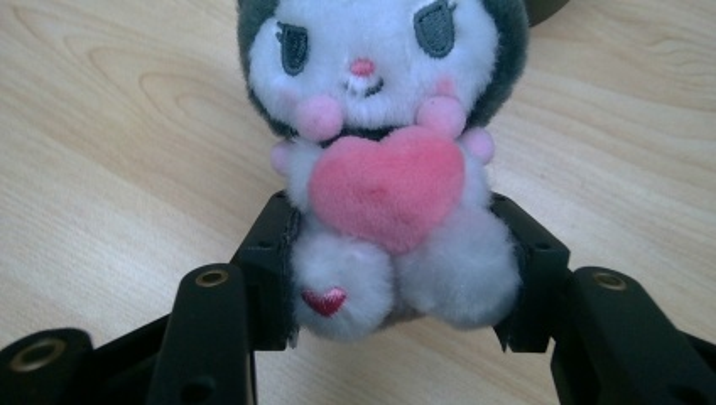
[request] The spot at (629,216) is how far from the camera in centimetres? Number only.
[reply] 18
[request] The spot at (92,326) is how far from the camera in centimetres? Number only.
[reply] 16
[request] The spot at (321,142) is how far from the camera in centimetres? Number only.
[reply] 7
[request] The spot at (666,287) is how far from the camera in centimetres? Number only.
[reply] 17
